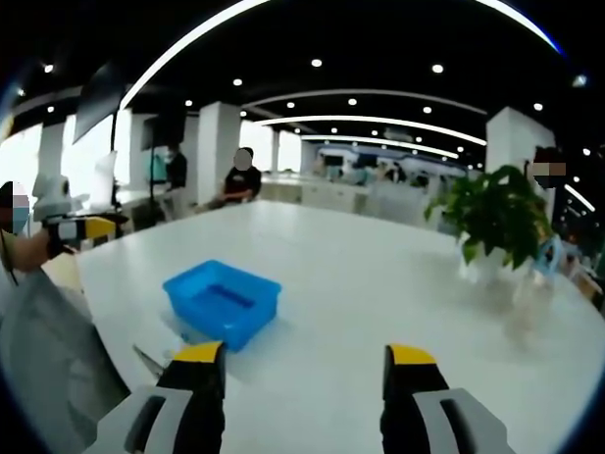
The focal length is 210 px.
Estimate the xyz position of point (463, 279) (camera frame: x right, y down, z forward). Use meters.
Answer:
(0.452, 0.138, 0.443)

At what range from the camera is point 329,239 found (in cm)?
69.4

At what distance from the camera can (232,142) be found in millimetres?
3724

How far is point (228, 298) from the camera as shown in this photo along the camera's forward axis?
341mm

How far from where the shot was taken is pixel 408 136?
4.28 m

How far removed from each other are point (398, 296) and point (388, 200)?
4.383 feet

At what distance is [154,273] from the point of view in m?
0.39

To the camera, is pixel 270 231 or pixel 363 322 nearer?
pixel 363 322

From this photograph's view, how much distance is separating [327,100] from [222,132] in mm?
2167

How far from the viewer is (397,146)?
450.3 cm

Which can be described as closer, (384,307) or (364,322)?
(364,322)

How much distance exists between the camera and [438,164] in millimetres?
4107

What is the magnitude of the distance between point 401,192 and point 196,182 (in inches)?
156.55

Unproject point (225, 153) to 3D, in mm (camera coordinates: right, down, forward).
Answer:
(-1465, -1424, 3617)

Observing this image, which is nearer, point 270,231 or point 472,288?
point 472,288

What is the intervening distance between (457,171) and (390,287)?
5.23 metres

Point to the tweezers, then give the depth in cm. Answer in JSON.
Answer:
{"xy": [148, 360], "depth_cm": 17.8}

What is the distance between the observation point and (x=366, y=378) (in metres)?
0.20

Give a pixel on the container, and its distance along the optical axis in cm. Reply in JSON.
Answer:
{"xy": [223, 301], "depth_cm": 33.1}
